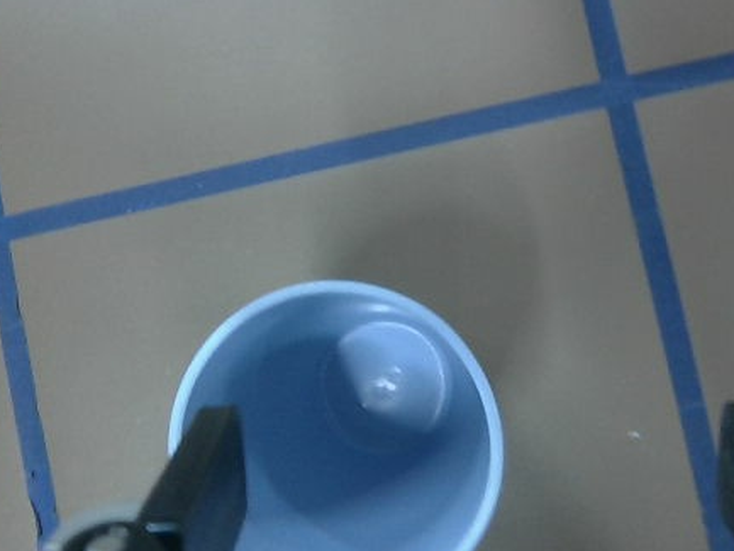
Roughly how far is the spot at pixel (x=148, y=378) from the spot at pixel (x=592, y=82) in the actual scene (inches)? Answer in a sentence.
As the crow flies, the spot at pixel (x=148, y=378) to the spot at pixel (x=592, y=82) is 7.7 inches.

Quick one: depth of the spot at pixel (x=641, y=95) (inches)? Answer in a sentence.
The spot at pixel (x=641, y=95) is at a depth of 10.9 inches.

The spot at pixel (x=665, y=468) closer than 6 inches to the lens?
no

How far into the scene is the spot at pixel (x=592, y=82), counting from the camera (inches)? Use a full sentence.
The camera's distance to the spot at pixel (x=592, y=82) comes out to 11.0 inches.

